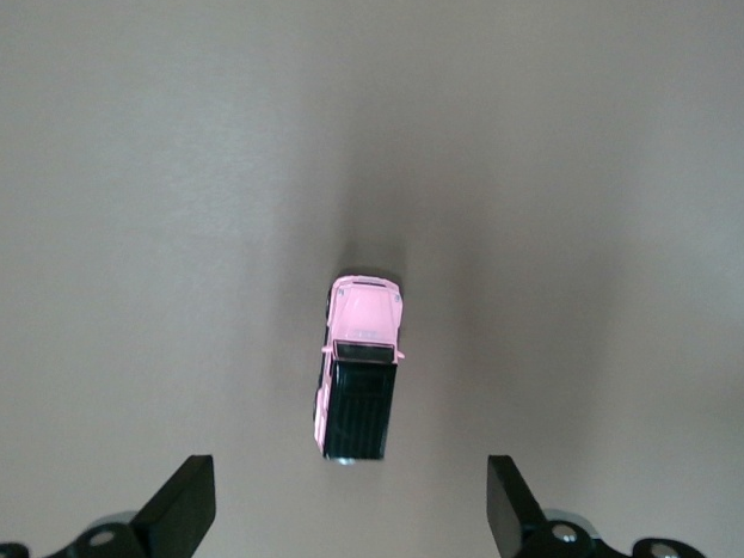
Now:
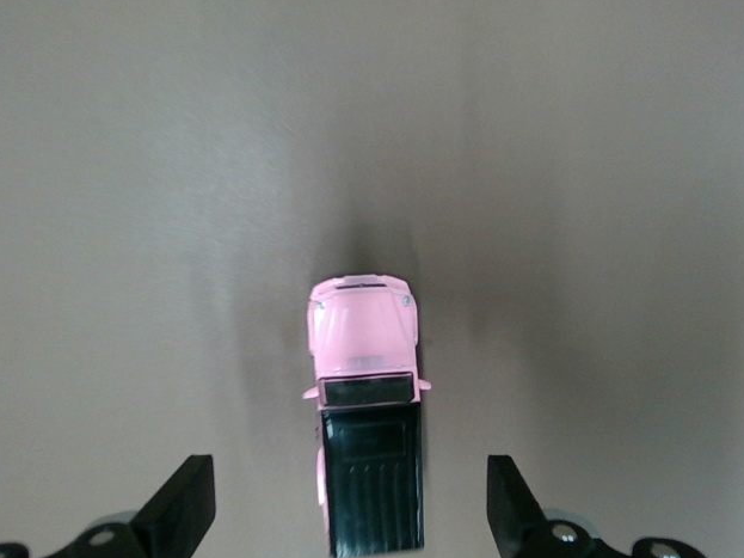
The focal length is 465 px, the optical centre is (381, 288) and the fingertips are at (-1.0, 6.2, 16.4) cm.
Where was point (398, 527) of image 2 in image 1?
[369, 442]
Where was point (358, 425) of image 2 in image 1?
[355, 373]
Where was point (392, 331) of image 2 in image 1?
[385, 317]
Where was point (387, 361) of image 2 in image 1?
[379, 335]
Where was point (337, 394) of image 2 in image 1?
[344, 352]
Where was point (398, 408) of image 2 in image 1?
[382, 365]
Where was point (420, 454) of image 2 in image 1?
[391, 397]
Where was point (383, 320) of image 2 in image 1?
[381, 309]
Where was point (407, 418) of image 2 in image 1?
[387, 373]
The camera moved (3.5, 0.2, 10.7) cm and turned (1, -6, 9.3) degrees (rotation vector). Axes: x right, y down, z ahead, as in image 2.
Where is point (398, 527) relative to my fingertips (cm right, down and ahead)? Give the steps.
Match in image 1: (369, 442)
Lens distortion: small
With the camera's turn undone = (369, 442) rotated by (-1, 6, -9.3) degrees = (444, 448)
Shift in y = 448 − 527 = -79 px
Pixels from centre = 448 − 288 = 160 px
Depth = (focal length × move down − pixels from centre × move ahead) / shift = (465 × 0.2 − 160 × 10.7) / (-79) = (93 − 1712) / (-79) = -1619 / (-79) = 20.5 cm
Right of the camera = (x − centre x) × depth / focal length = (398 − 381) × 20.5 / 465 = 0.7 cm
Down from the camera = (y − centre y) × depth / focal length = (527 − 288) × 20.5 / 465 = 10.5 cm
From the fingertips = (right, down, depth) − fingertips = (0.7, 10.5, 20.5) − (-1.0, 6.2, 16.4) = (1.7, 4.3, 4.1) cm
Would closing now pinch that exact spot? no
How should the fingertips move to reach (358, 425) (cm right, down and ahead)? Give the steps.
Match in image 1: (355, 373)
Lens distortion: small
With the camera's turn undone = (355, 373) rotated by (-1, 6, -9.3) degrees = (418, 381)
Shift in x = 418 − 358 = 60 px
Pixels from centre = 418 − 381 = 37 px
Depth = (focal length × move right − pixels from centre × move ahead) / shift = (465 × 3.5 − 37 × 10.7) / 60 = (1627.5 − 395.9) / 60 = 1231.6 / 60 = 20.5 cm
Right of the camera = (x − centre x) × depth / focal length = (358 − 381) × 20.5 / 465 = -1.0 cm
Down from the camera = (y − centre y) × depth / focal length = (425 − 288) × 20.5 / 465 = 6.0 cm
From the fingertips = (right, down, depth) − fingertips = (-1.0, 6.0, 20.5) − (-1.0, 6.2, 16.4) = (0.0, -0.2, 4.1) cm
Would closing now pinch that exact spot? no
